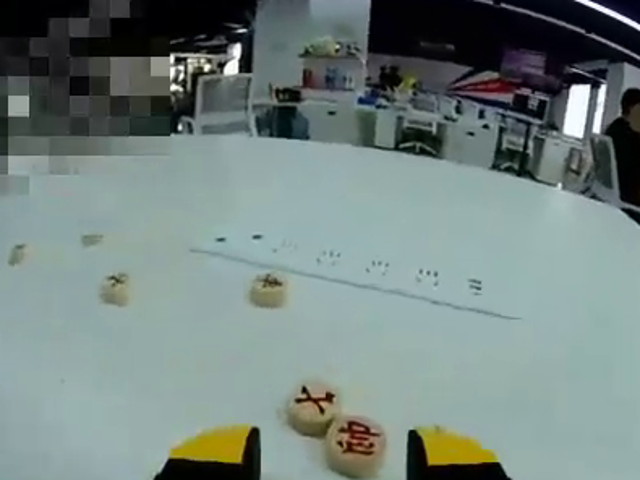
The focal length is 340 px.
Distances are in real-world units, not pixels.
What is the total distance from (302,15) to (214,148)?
426.3 cm

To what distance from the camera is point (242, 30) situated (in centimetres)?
412.6

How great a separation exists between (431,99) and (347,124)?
92.20 inches

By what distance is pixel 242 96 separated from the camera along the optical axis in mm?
2433

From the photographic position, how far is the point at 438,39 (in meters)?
4.18

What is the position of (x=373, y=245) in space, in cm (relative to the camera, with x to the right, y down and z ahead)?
(5.1, 0.5, 32.2)

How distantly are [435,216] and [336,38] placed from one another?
377.6 cm

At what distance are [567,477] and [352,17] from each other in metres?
4.19

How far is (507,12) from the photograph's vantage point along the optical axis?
3.70m

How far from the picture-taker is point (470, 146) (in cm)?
260.1

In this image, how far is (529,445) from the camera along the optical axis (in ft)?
0.42

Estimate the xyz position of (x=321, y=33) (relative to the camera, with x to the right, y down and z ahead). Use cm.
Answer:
(-0.1, -241.0, 345.9)

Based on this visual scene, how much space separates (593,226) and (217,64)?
4.92 m

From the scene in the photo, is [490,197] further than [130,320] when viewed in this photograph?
Yes

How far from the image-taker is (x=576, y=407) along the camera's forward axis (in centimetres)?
14.3

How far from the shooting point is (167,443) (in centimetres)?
12.8

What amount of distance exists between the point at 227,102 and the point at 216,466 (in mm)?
2640

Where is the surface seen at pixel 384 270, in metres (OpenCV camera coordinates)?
(0.054, 0.025, 0.281)

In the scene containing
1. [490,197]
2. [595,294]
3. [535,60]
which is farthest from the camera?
[535,60]

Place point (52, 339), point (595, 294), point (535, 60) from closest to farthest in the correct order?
1. point (52, 339)
2. point (595, 294)
3. point (535, 60)

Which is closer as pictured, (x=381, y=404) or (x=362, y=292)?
(x=381, y=404)

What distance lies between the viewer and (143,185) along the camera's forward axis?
0.49m

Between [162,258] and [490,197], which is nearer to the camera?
[162,258]
